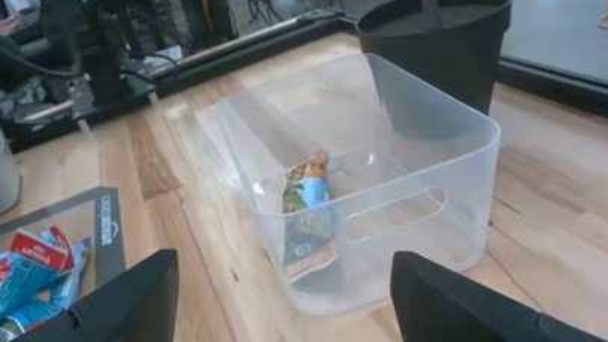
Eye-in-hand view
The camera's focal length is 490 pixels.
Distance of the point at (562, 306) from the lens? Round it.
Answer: About 0.27 metres.
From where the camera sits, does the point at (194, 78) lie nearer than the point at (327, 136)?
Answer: No.
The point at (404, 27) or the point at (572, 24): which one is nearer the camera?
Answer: The point at (404, 27).
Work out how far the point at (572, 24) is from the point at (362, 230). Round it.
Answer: About 3.43 metres.
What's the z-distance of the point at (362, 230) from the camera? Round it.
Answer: About 0.26 metres.
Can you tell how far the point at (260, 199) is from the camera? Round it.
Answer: About 0.41 metres.
